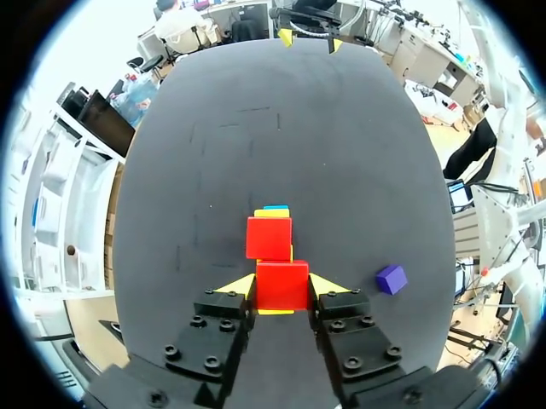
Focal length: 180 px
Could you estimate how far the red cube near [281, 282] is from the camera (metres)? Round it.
0.11 metres
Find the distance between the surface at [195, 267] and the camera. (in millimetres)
230 millimetres
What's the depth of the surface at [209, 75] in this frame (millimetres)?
337 millimetres
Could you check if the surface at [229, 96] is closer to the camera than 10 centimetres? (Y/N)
N
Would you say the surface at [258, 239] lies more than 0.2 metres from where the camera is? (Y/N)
N
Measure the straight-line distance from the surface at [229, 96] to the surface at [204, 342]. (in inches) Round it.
15 inches
